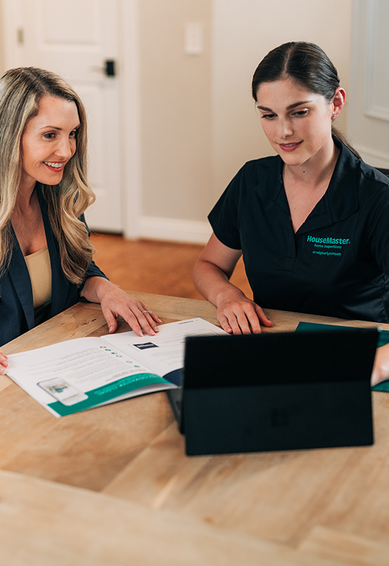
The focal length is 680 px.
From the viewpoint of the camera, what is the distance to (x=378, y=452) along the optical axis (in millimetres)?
1032

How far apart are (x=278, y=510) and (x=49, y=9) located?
4.12 meters

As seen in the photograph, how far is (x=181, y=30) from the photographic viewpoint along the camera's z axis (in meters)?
4.11

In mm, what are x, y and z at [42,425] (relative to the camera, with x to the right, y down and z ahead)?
(-243, 228, 1097)

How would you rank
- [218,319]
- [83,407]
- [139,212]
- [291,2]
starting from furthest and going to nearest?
[139,212] → [291,2] → [218,319] → [83,407]

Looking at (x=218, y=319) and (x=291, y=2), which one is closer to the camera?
(x=218, y=319)

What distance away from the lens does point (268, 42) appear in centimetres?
396

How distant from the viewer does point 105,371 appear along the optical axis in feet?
4.14

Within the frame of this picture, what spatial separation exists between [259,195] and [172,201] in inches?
109

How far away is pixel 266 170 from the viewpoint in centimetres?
177

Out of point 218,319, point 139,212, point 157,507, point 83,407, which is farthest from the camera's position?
point 139,212

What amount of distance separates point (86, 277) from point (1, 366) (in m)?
0.52

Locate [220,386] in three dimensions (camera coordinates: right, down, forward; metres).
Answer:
(0.04, 0.15, 1.00)

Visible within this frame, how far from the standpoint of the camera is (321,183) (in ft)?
5.48

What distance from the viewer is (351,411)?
3.42 feet

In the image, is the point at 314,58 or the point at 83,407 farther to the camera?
the point at 314,58

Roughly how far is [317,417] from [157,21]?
11.8ft

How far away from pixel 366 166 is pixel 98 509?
1118 millimetres

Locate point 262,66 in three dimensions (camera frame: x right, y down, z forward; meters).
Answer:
(0.16, -0.50, 1.58)

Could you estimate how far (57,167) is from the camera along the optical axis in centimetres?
165

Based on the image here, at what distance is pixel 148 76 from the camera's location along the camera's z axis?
426cm

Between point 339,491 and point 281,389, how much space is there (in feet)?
0.54

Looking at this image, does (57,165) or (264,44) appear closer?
(57,165)
